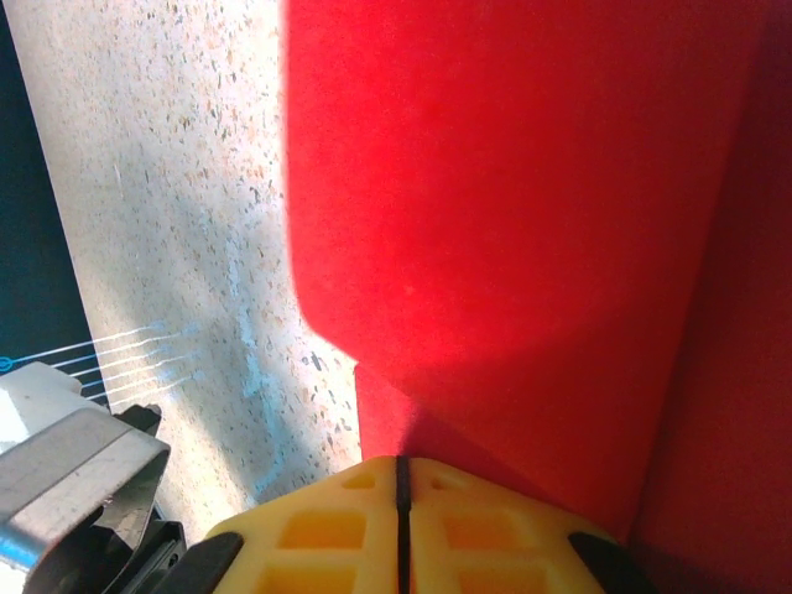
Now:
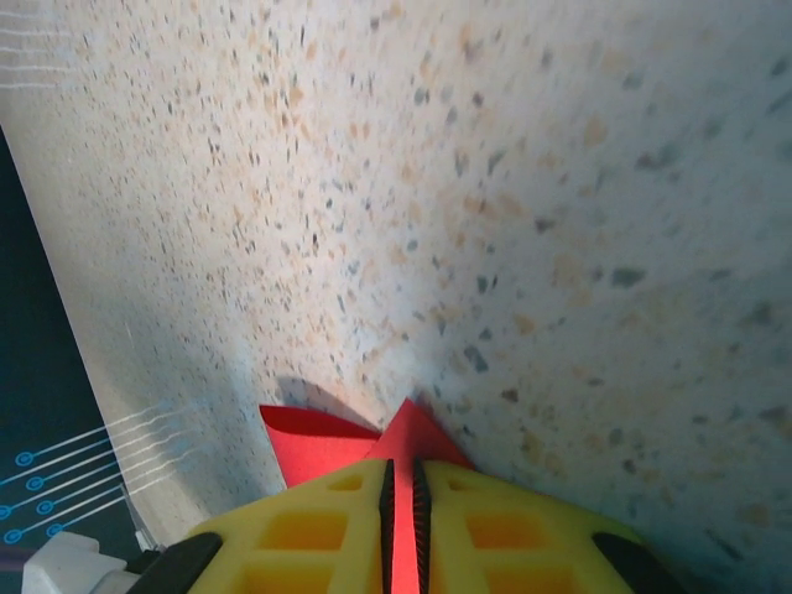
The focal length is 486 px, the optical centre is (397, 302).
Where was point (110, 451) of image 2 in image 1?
[96, 368]
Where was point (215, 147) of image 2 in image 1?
out of view
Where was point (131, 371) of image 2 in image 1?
[120, 233]
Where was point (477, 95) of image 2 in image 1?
out of view
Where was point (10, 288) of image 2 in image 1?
out of view
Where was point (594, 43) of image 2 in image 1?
out of view
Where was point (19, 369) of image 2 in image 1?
[3, 264]
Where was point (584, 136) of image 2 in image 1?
out of view
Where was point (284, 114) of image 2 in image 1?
out of view
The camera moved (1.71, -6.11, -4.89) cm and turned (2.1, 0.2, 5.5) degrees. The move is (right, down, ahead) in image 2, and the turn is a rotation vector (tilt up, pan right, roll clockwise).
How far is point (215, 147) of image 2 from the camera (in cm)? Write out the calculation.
Same point in image 1: out of view, so can't triangulate
Depth by eye: about 12.5 cm
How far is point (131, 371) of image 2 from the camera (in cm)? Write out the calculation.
Same point in image 1: (120, 233)
Lens distortion: small
Without the rotation = (120, 233) rotated by (-2.1, -0.2, -5.5) degrees = (114, 278)
Parallax in y = 278 - 371 = -93 px
Pixels from centre = 278 - 302 = -24 px
Depth = (focal length * move down - pixels from centre * move ahead) / parallax = (486 * (-6.11) - (-24) * (-4.89)) / (-93) = (-2969.46 - 117.36) / (-93) = -3086.82 / (-93) = 33.2 cm
